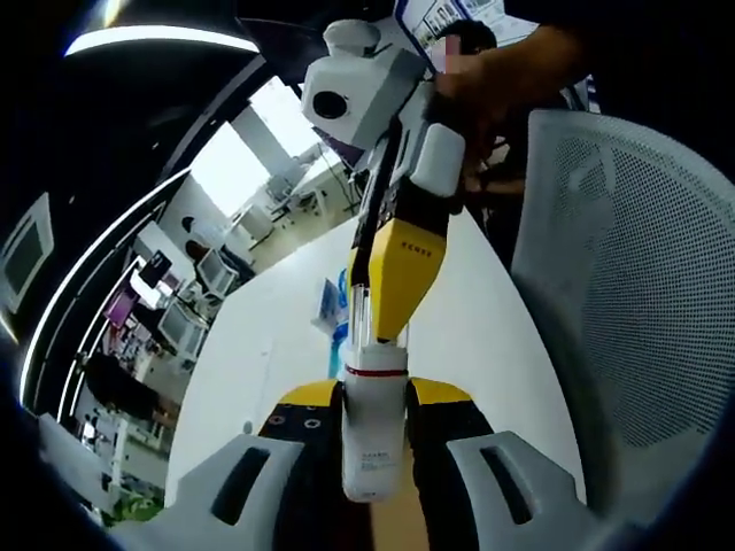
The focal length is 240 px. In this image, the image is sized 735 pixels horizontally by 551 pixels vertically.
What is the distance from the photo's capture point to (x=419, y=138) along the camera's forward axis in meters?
0.096

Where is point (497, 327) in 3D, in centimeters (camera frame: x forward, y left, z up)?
(31.8, -17.9, -7.8)

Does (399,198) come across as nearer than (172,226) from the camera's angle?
Yes

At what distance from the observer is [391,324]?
0.099 meters

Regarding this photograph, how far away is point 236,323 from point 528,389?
95.5 centimetres

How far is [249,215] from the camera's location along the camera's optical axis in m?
4.389

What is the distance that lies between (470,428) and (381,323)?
54mm

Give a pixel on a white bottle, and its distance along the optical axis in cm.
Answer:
[374,435], 9.6 cm

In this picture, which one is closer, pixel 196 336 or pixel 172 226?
pixel 196 336

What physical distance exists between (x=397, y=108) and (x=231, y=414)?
0.715m

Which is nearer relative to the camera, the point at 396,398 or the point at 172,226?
the point at 396,398

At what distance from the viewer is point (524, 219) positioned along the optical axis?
0.983 ft

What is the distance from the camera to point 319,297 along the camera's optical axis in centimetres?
49.9

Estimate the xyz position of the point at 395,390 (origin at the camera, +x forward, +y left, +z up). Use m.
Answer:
(0.102, -0.009, -0.053)

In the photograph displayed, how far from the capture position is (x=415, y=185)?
99 mm

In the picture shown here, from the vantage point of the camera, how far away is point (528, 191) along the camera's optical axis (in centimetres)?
27.0

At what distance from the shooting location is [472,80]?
12.2cm

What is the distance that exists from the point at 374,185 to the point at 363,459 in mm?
154
